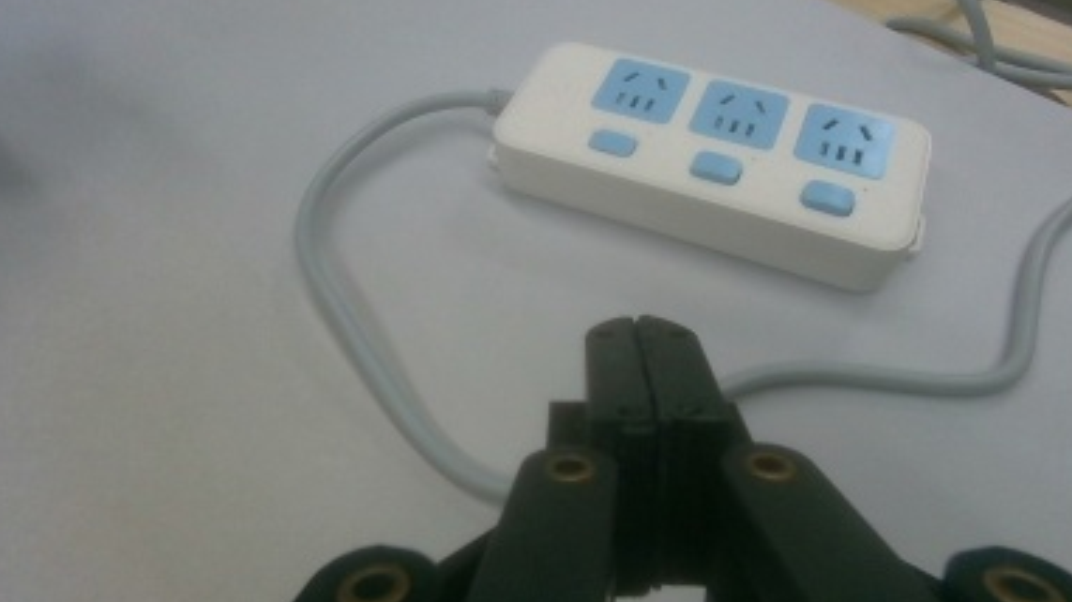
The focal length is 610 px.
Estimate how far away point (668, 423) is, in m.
0.082
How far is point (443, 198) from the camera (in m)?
0.269
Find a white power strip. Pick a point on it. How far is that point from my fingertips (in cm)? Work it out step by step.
Where the fingertips would meet: pixel (629, 361), depth: about 11.2 cm
White power strip: pixel (763, 173), depth: about 23.1 cm
Forward = object depth - fingertip depth = 23.1 - 11.2 = 11.9 cm
Right of the fingertips: about 6.0 cm
Down from the fingertips: about -6.4 cm
Distance = sqrt(forward^2 + right^2 + down^2) = sqrt(11.9^2 + 6.0^2 + (-6.4)^2) = 14.8 cm
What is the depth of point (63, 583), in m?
0.193
